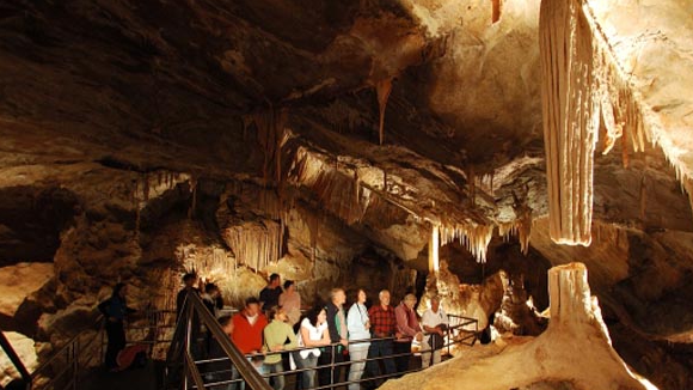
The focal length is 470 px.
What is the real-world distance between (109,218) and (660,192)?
33.9 feet

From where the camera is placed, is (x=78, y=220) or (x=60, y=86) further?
(x=78, y=220)

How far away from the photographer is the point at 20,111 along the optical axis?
6322mm

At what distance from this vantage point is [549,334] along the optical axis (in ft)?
15.2

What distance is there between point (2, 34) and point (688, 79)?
682cm

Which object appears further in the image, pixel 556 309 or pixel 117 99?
pixel 117 99

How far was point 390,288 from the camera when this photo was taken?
46.5 feet

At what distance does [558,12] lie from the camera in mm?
3765

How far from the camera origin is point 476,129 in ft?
24.2

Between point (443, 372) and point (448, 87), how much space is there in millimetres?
3850

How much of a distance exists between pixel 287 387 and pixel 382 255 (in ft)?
26.1

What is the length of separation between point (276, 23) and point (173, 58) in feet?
5.00

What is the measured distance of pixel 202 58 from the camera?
6.02 metres

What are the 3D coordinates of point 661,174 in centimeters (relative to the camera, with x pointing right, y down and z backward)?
(452, -30, -645)

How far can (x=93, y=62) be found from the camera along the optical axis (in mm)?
5749

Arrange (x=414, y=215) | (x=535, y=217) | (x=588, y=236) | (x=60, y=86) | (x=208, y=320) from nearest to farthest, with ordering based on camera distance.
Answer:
(x=208, y=320), (x=588, y=236), (x=60, y=86), (x=535, y=217), (x=414, y=215)

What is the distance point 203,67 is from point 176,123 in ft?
4.59

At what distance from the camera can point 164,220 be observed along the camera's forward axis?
11483mm

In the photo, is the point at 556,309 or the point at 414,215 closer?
the point at 556,309

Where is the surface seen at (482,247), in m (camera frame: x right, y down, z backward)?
(3.03, 1.16, -10.31)

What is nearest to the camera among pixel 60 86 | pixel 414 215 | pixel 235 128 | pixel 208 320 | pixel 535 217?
pixel 208 320

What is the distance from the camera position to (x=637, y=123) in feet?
16.2

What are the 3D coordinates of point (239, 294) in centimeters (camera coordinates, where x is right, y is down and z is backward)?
(-262, 247, -1191)
